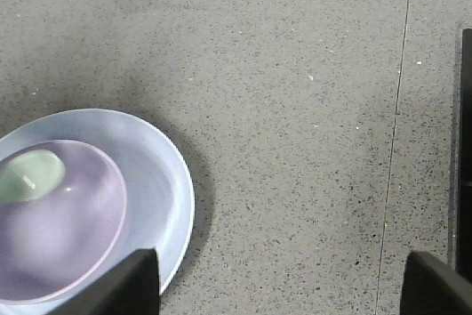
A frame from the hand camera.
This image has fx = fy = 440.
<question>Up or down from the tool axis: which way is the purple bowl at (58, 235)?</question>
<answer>Down</answer>
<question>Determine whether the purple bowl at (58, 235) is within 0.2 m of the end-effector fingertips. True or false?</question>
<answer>False</answer>
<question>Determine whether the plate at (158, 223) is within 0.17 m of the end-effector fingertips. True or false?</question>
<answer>False</answer>
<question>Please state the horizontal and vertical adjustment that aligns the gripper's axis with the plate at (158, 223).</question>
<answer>0.108 m to the left / 0.109 m down</answer>
